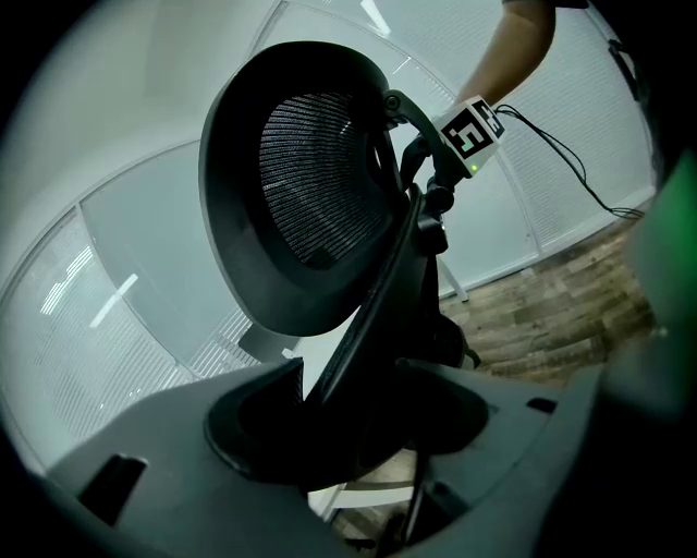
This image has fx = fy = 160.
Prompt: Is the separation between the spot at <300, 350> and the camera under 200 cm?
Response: yes

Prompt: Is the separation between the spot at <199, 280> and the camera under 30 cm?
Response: no

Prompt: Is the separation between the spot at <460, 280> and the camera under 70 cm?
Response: no

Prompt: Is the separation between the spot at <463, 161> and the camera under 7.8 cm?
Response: no

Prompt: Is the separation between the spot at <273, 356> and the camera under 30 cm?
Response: no

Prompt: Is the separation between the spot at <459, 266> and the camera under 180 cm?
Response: yes

